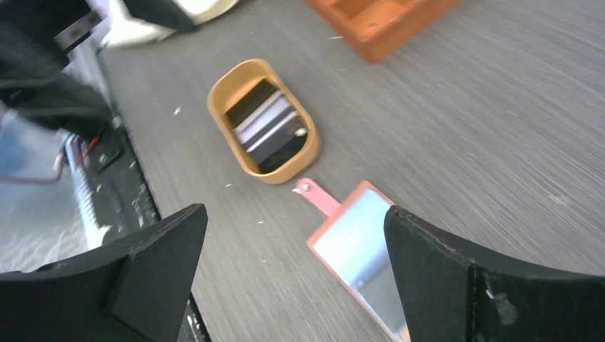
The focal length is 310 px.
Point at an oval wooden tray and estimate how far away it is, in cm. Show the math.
Location: (232, 87)
Edges: (231, 148), (295, 97)
Span in pixels = sqrt((295 - 231)^2 + (148 - 97)^2) = 82 px
Real span: about 11.1 cm
Distance = focal length * real span / span in pixels = 310 * 11.1 / 82 = 42.0 cm
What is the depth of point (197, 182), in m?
0.46
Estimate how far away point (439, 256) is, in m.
0.09
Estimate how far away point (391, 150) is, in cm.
37.2
